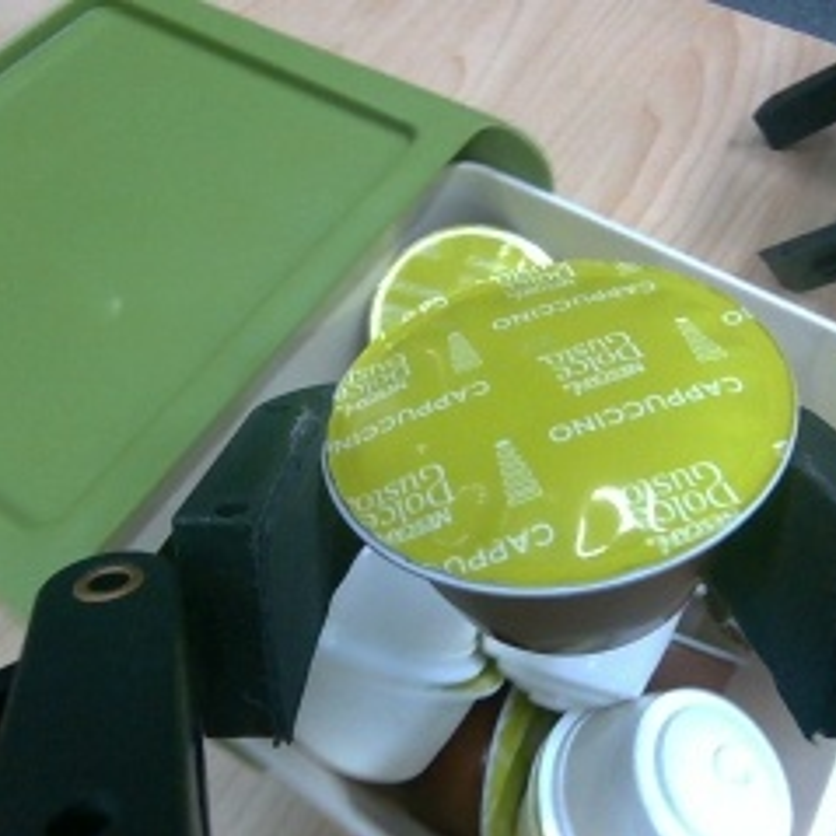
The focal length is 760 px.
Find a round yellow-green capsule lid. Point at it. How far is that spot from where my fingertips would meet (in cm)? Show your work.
Where the fingertips would meet: at (519, 470), depth ≈ 11.4 cm
Round yellow-green capsule lid: at (561, 435), depth ≈ 8.0 cm
Ahead = object depth − fingertip depth = 8.0 − 11.4 = -3.4 cm
Right of the fingertips ≈ 0.2 cm
Down from the fingertips ≈ -0.6 cm
Straight-line distance = √(ahead² + right² + down²) = √((-3.4)² + 0.2² + (-0.6)²) = 3.5 cm
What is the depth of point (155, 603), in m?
0.065
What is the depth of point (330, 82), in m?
0.181
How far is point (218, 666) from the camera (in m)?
0.074
